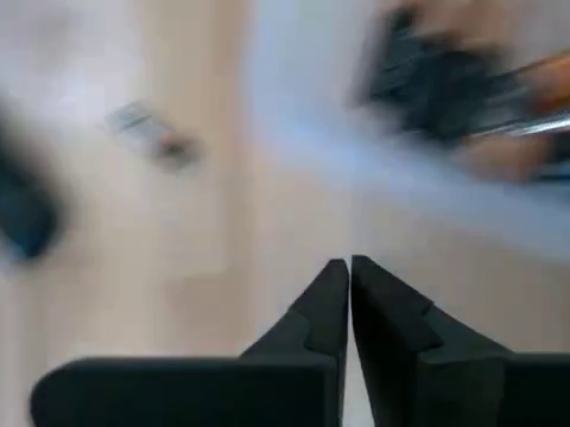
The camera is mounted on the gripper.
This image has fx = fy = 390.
Operator: Need the farther of the spot at pixel column 419, row 165 and the spot at pixel column 530, row 109 from the camera.
Robot: The spot at pixel column 419, row 165 is deeper.
Operator: Estimate how far from the lens the spot at pixel column 150, row 267 is.
Robot: 17.8 centimetres, roughly.
Operator: Calculate the distance from the spot at pixel column 530, row 109 to the spot at pixel column 419, row 165.
Robot: They're about 3.7 centimetres apart.
